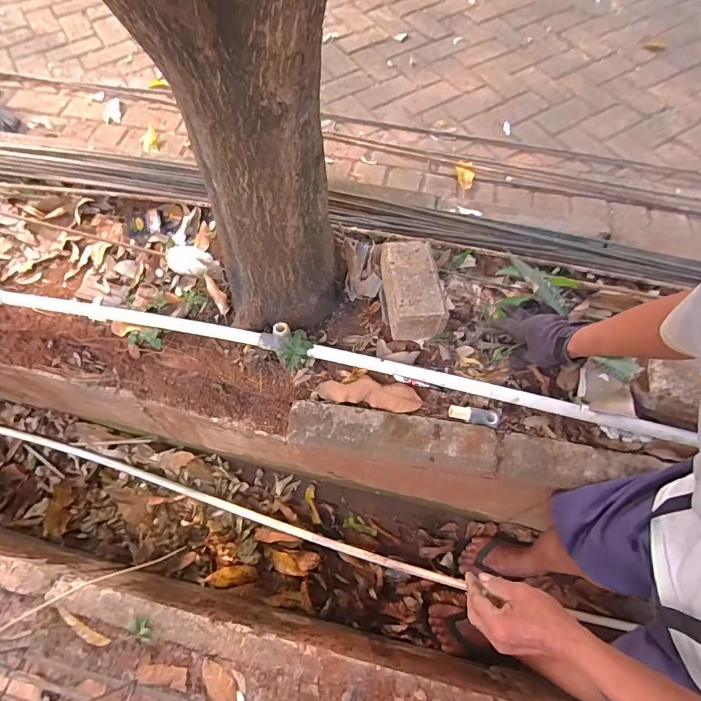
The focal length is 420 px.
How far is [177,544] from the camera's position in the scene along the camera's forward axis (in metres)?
1.184

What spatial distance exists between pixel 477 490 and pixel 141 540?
925mm

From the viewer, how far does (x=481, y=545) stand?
1180 mm

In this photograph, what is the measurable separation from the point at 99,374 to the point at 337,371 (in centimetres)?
57.8

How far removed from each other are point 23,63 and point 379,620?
2.070m

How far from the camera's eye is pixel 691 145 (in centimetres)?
129.6

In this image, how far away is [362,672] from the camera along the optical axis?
2.561ft

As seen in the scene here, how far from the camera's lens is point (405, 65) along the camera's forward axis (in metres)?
1.538

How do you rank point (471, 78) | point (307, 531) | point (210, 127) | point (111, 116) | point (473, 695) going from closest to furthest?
point (210, 127) < point (473, 695) < point (307, 531) < point (111, 116) < point (471, 78)

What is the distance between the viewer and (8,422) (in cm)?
129.8

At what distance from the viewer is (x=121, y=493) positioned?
1.168m

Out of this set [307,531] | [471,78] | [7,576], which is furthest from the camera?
[471,78]

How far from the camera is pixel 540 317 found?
0.755 meters

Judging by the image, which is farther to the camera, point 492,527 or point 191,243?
point 492,527

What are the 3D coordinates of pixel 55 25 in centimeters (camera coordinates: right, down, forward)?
(-106.7, -117.7, 152.3)

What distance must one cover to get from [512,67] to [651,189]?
0.736 m

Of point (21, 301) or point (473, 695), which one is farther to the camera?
point (21, 301)

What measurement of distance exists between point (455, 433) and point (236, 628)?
57.4 cm

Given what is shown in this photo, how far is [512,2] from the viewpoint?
5.900 ft

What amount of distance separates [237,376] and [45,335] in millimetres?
495

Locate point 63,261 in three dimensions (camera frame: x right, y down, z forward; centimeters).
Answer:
(-69.6, -21.7, 102.1)

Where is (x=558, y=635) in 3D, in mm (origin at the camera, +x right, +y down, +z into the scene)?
(239, 327, 484)

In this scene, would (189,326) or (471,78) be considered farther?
(471,78)
